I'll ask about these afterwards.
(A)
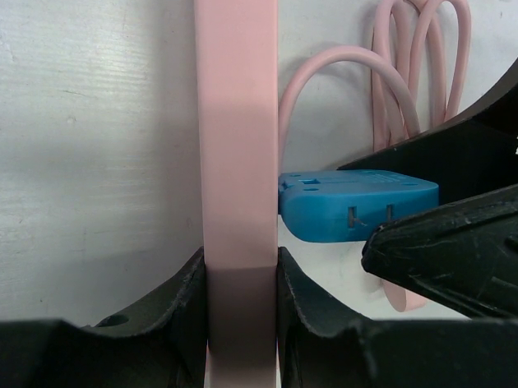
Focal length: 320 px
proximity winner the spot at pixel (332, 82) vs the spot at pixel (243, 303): the spot at pixel (243, 303)
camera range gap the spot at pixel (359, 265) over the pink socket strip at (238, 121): 4.6 inches
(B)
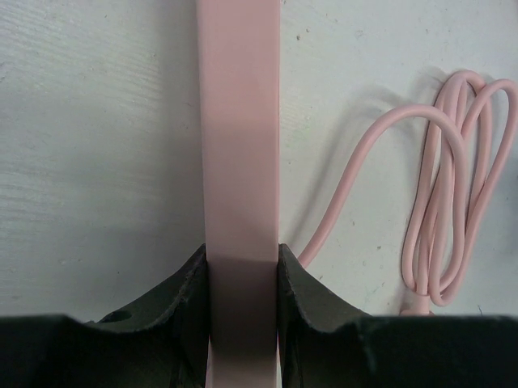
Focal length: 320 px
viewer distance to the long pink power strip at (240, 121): 4.1 inches
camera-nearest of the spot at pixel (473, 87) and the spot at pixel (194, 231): the spot at pixel (194, 231)
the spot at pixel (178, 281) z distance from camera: 3.9 inches
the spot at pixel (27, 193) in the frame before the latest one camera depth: 4.6 inches
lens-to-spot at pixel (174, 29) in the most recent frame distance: 5.1 inches
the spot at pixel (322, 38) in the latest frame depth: 6.3 inches
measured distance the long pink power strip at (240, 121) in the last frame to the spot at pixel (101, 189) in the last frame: 2.7 inches
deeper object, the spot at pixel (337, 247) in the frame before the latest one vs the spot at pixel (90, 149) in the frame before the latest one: the spot at pixel (337, 247) in the frame before the latest one
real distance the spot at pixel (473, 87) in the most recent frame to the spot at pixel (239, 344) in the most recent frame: 9.1 inches
